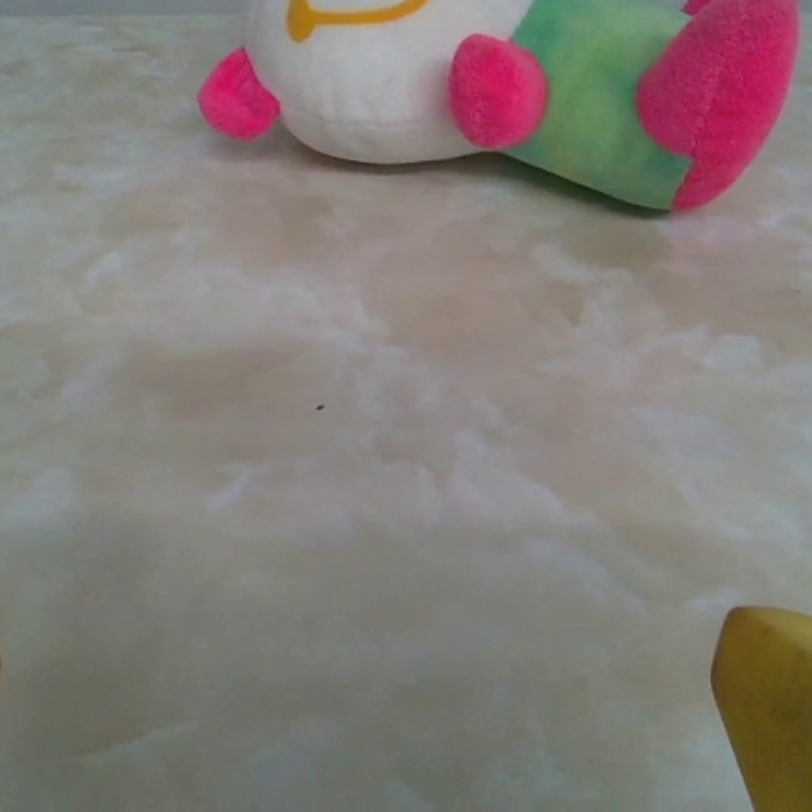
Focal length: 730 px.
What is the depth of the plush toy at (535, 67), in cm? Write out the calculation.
Real size ≈ 18.4 cm
Edges: (222, 61), (791, 72)
Apparent size = √((791 − 222)² + (72 − 61)²) = 569 px
Distance from the camera = focal length × real size / apparent size = 730 × 18.4 / 569 = 23.6 cm
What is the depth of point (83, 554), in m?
0.176
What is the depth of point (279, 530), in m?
0.180
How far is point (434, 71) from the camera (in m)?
0.230
